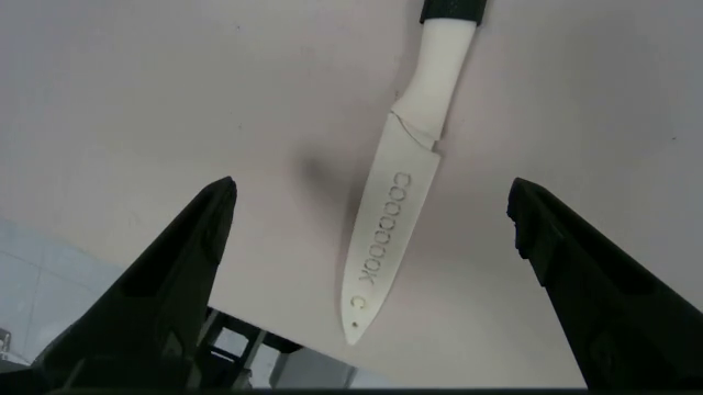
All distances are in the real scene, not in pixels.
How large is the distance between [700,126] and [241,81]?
0.181 m

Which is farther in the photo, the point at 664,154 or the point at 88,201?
the point at 88,201

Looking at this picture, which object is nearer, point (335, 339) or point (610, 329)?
point (610, 329)

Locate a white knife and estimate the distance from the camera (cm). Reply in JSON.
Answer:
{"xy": [398, 209], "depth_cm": 15.4}

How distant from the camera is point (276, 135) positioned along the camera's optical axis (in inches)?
6.34

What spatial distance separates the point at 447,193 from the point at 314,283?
0.260 feet

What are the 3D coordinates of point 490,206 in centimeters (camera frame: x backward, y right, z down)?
(-15.6, 6.1, 0.4)

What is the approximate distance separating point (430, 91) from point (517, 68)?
0.118 ft

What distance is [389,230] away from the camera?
0.517 ft

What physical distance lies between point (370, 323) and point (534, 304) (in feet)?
0.248

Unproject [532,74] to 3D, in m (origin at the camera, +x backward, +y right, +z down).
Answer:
(-0.137, 0.071, -0.048)

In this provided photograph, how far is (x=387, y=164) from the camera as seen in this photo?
0.148 metres

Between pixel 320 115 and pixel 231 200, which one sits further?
pixel 320 115

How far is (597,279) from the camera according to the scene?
3.14 inches

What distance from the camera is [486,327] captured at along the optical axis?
166 millimetres

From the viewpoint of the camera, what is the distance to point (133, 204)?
18.5cm

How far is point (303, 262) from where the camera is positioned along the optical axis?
0.588 ft

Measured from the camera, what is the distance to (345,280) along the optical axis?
6.65 inches
